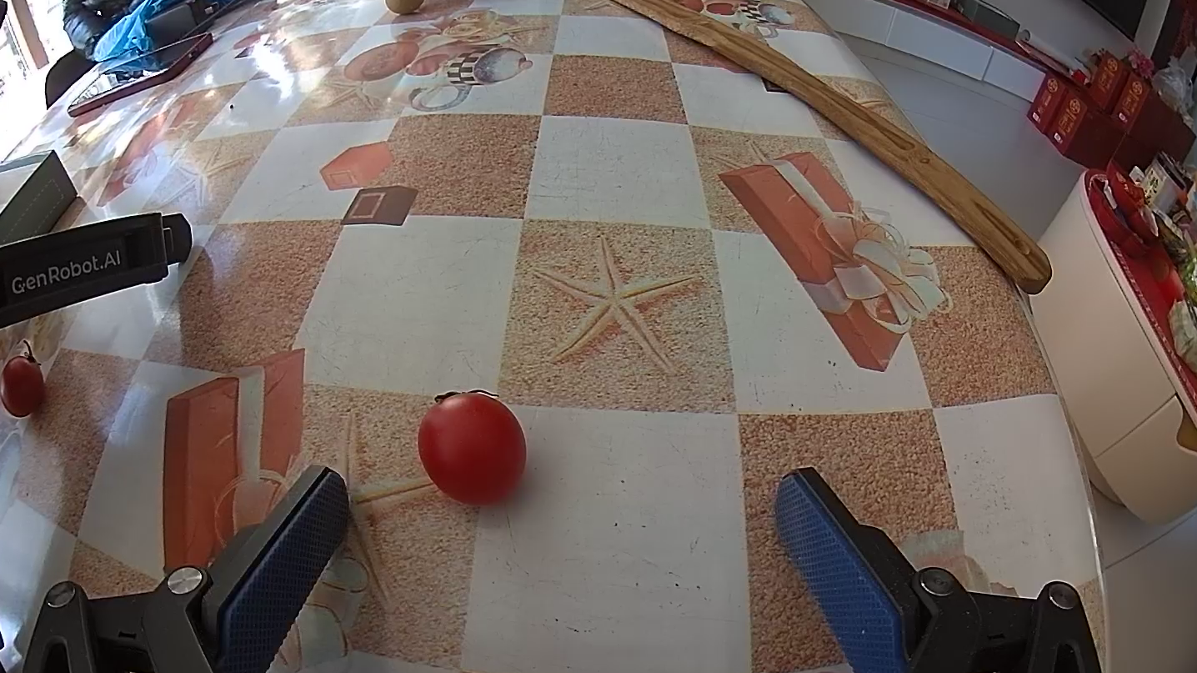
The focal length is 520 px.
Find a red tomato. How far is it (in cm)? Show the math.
Position in the image: (473, 448)
Edge pixels: (466, 391), (477, 506)
Apparent size = √((477 − 466)² + (506 − 391)²) = 116 px
Actual size ≈ 2.4 cm
Distance from the camera = focal length × actual size / apparent size = 520 × 2.4 / 116 = 10.8 cm
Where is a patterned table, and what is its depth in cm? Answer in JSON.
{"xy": [621, 171], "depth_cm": 18.0}
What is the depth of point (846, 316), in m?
0.141
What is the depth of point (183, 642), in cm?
4.7
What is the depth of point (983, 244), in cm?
14.7
